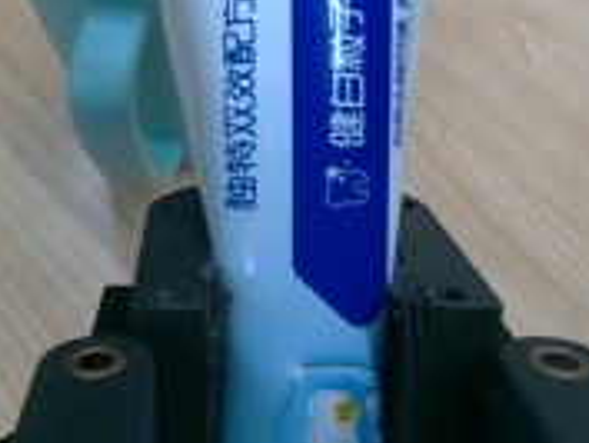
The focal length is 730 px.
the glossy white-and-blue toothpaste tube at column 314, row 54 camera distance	7.4 centimeters
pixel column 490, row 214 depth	26.2 centimeters
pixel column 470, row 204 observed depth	26.4 centimeters
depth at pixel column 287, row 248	7.8 centimeters
